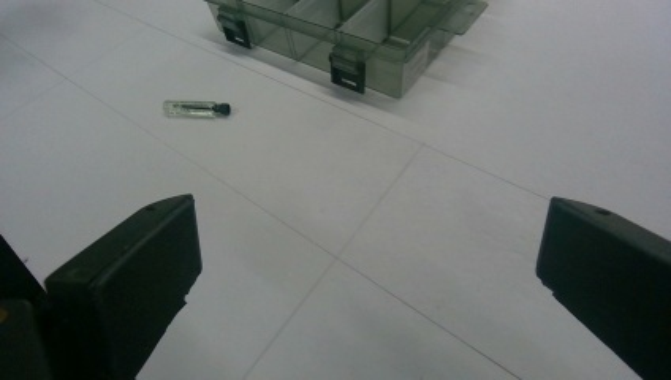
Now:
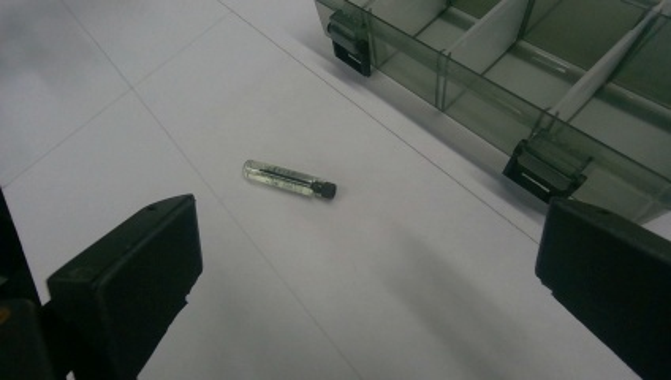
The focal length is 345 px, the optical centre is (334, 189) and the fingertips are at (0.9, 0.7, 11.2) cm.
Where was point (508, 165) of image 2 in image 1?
[332, 75]
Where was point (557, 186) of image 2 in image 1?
[353, 73]
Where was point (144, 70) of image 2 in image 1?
[77, 66]
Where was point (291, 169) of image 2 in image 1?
[197, 101]
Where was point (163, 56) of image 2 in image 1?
[93, 56]
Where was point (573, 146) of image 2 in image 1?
[351, 45]
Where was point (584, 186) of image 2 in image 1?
[369, 73]
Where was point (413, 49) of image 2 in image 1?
[268, 16]
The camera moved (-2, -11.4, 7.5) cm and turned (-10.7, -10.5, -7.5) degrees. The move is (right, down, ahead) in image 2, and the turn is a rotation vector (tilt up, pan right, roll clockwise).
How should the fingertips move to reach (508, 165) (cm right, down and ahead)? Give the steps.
Same point in image 1: (332, 75)
Lens distortion: small
Corrected for the turn = (332, 75) rotated by (10.7, 10.5, 7.5) degrees = (420, 0)
Parallax in y = 0 - 165 = -165 px
Pixels from centre = 0 - 189 = -189 px
Depth = (focal length * move down - pixels from centre * move ahead) / parallax = (345 * (-11.4) - (-189) * 7.5) / (-165) = (-3933 - (-1417.5)) / (-165) = -2515.5 / (-165) = 15.2 cm
Right of the camera = (x - centre x) * depth / focal length = (508 - 334) * 15.2 / 345 = 7.7 cm
Down from the camera = (y - centre y) * depth / focal length = (165 - 189) * 15.2 / 345 = -1.1 cm
From the fingertips = (right, down, depth) - fingertips = (7.7, -1.1, 15.2) - (0.9, 0.7, 11.2) = (6.8, -1.8, 4.0) cm
If I closed now, would that point be between the fingertips? no
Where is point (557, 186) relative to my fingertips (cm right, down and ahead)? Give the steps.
Same point in image 1: (353, 73)
Lens distortion: small
Corrected for the turn = (353, 73) rotated by (10.7, 10.5, 7.5) degrees = (444, -1)
Parallax in y = -1 - 186 = -187 px
Pixels from centre = -1 - 189 = -190 px
Depth = (focal length * move down - pixels from centre * move ahead) / parallax = (345 * (-11.4) - (-190) * 7.5) / (-187) = (-3933 - (-1425)) / (-187) = -2508 / (-187) = 13.4 cm
Right of the camera = (x - centre x) * depth / focal length = (557 - 334) * 13.4 / 345 = 8.7 cm
Down from the camera = (y - centre y) * depth / focal length = (186 - 189) * 13.4 / 345 = -0.1 cm
From the fingertips = (right, down, depth) - fingertips = (8.7, -0.1, 13.4) - (0.9, 0.7, 11.2) = (7.8, -0.8, 2.2) cm
If I closed now, would that point be between the fingertips? no
